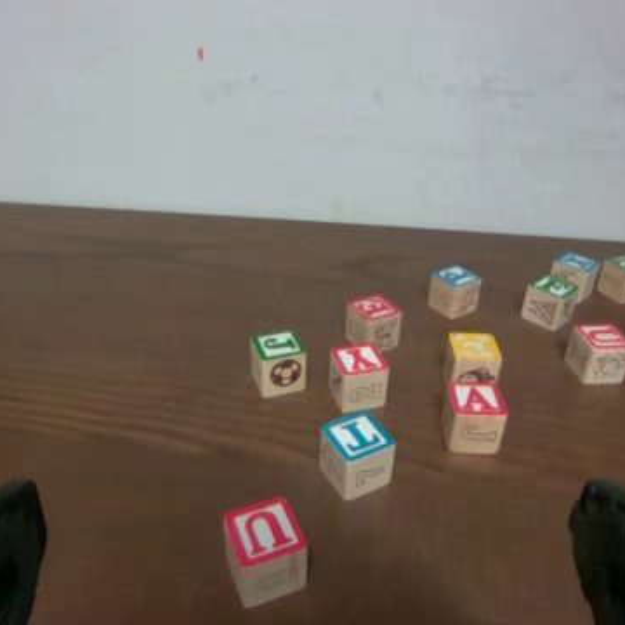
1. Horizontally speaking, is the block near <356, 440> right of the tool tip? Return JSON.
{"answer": true}
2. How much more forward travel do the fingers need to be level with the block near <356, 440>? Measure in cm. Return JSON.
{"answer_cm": 16.7}
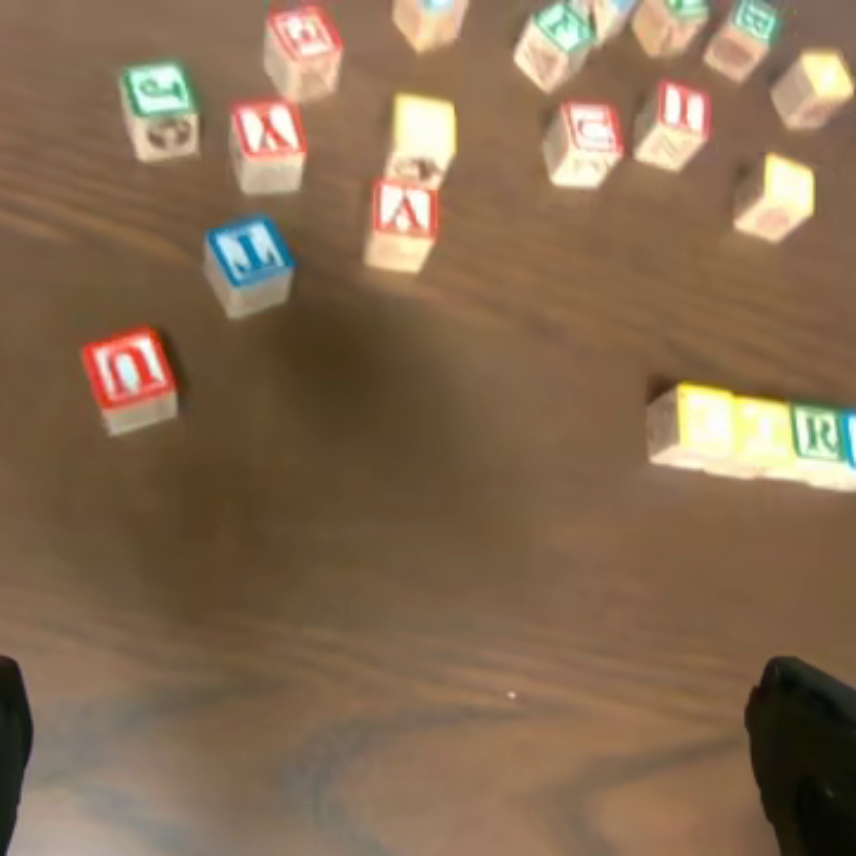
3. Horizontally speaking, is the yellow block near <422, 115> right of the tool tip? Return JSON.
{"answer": true}
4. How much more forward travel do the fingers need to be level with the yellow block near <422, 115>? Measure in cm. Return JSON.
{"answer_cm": 34.4}
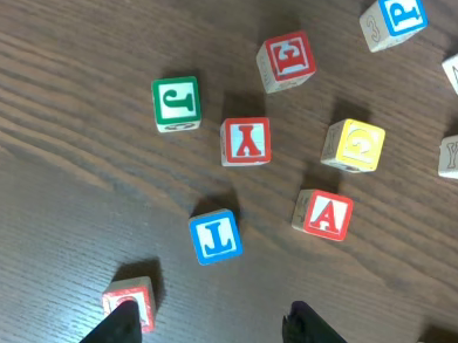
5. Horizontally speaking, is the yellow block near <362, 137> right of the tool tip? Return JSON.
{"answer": true}
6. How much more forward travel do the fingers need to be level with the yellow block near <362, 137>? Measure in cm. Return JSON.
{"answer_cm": 17.9}
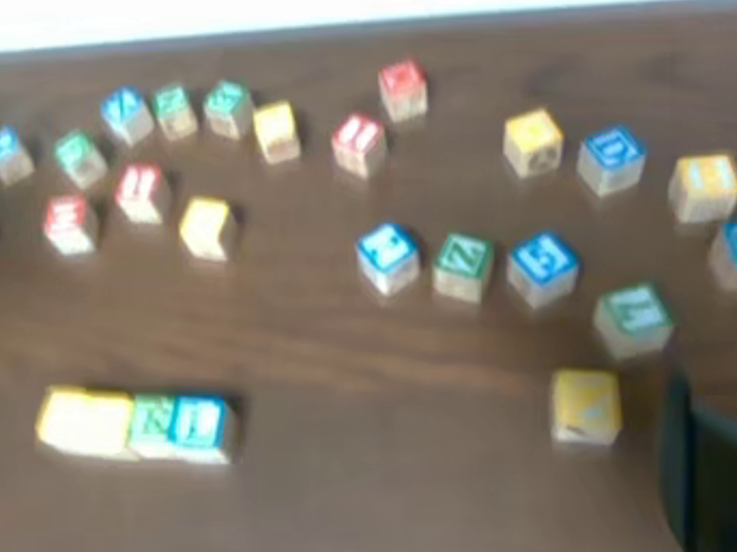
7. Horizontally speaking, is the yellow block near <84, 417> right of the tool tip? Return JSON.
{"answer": false}
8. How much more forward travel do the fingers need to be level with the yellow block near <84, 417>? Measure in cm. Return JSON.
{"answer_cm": 27.8}
